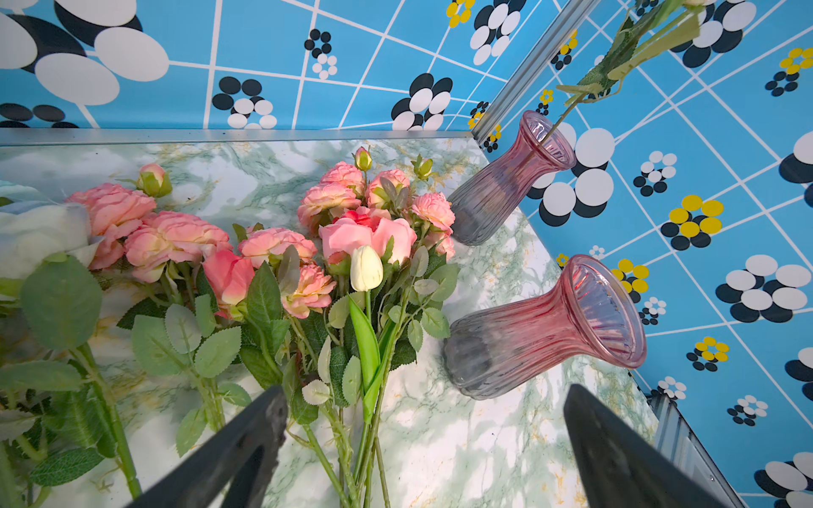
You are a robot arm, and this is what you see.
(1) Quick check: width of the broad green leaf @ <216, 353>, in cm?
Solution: Around 2.8 centimeters across.
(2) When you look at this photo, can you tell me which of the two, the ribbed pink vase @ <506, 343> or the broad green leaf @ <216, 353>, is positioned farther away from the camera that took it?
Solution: The ribbed pink vase sits farther back.
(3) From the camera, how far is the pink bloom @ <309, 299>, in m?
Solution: 0.294 meters, roughly.
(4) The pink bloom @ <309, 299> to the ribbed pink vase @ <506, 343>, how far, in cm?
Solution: It comes to 21.4 centimeters.
